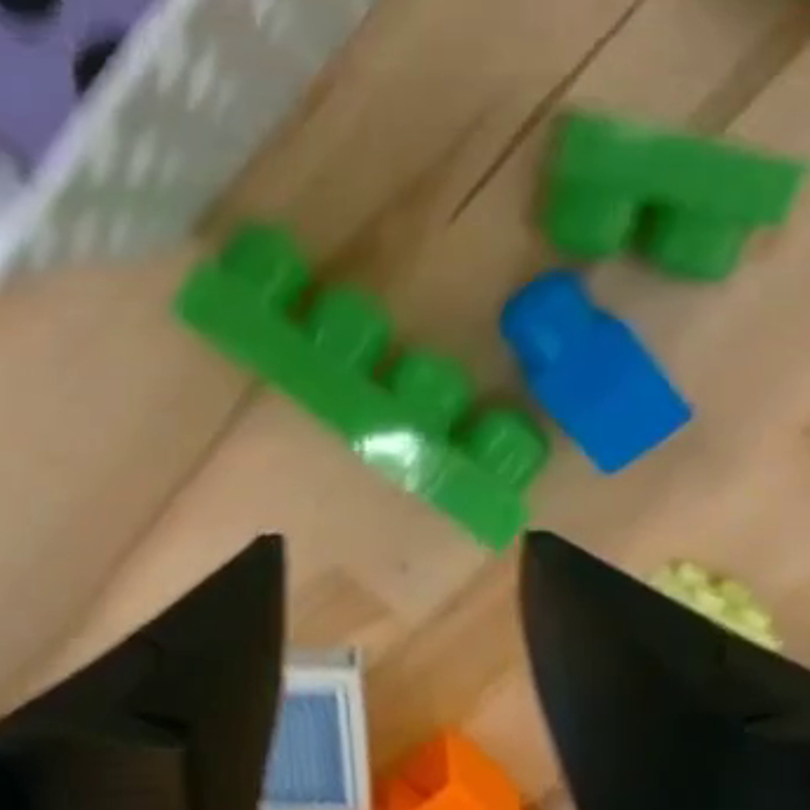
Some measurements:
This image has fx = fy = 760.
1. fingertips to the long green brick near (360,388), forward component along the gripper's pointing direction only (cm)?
12.0 cm.
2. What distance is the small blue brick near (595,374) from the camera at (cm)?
21.9 cm.
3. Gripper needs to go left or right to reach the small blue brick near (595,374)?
Right.
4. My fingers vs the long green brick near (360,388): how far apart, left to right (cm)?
Left: 0.4 cm.
